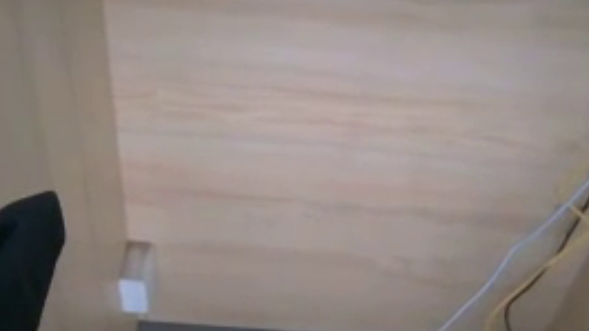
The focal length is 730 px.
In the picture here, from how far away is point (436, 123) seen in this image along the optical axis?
3.325 ft

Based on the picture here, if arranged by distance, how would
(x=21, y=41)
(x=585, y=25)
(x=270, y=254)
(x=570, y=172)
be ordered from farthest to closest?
(x=270, y=254)
(x=570, y=172)
(x=585, y=25)
(x=21, y=41)

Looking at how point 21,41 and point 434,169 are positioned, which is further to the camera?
point 434,169

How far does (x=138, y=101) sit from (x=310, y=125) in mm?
228

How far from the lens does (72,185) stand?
0.812 m

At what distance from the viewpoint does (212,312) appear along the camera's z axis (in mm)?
1269

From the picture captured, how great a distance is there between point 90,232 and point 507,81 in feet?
1.836

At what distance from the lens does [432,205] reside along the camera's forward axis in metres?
1.107

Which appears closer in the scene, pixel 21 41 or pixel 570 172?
pixel 21 41

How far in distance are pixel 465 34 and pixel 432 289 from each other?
472 millimetres

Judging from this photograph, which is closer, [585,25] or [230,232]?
[585,25]

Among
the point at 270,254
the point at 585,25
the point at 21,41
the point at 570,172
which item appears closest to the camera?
the point at 21,41

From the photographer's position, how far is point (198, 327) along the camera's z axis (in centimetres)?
127.4

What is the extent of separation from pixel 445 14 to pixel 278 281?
52.1 centimetres

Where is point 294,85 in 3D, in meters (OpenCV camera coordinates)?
(0.000, -0.100, 0.977)

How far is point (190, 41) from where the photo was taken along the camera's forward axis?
0.937 meters

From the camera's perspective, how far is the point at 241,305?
49.42 inches

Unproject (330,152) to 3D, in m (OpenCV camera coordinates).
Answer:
(0.049, -0.015, 1.045)

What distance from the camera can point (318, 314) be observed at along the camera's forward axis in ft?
4.159

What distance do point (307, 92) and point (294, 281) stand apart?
1.210ft

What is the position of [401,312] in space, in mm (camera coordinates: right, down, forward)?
(184, 255, 1267)

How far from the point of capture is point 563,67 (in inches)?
37.73

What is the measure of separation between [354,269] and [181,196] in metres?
0.308
